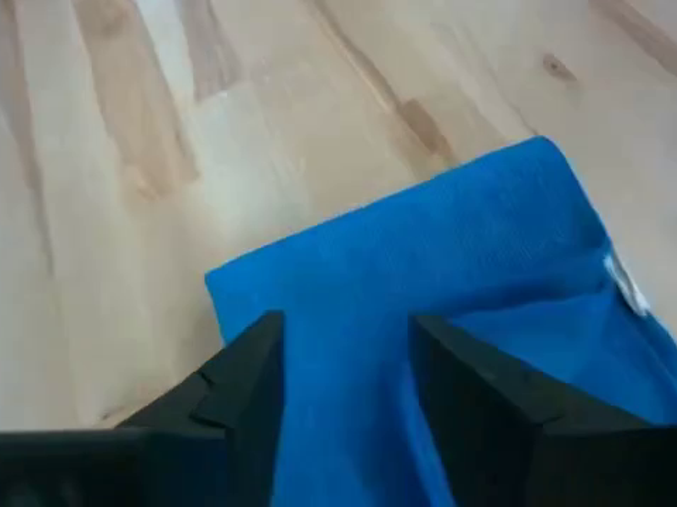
How far forward must the end effector still travel before its fingertips draw even with the blue towel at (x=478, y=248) (mm)? Number only. -> 66
I need to center on the blue towel. Shift left or right? -> right
